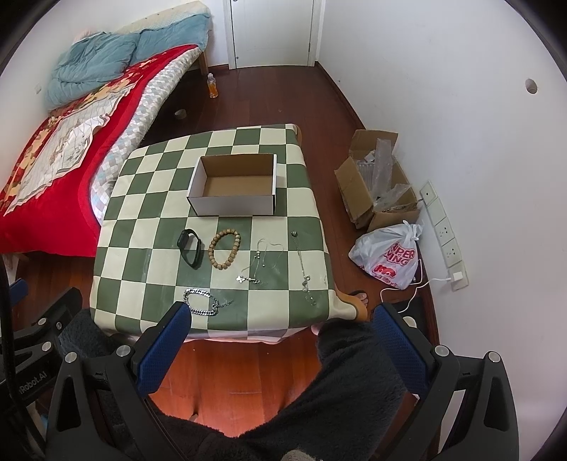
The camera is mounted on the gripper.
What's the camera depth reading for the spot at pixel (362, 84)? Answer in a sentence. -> The distance from the camera to the spot at pixel (362, 84) comes out to 42.7 inches.
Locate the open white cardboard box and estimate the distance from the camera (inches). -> (236, 188), 19.7 inches
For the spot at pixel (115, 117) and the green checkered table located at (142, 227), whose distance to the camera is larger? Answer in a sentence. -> From the camera's viewpoint, the farther of the spot at pixel (115, 117) and the green checkered table located at (142, 227) is the spot at pixel (115, 117).
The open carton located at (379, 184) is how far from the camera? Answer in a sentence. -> The z-distance from the camera to the open carton located at (379, 184) is 36.9 inches.
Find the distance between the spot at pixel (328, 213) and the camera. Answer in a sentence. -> Along the camera's viewing axis, the spot at pixel (328, 213) is 39.6 inches out.
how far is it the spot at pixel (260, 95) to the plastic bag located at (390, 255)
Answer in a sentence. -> The 3D distance between the spot at pixel (260, 95) and the plastic bag located at (390, 255) comes to 60.7 inches.
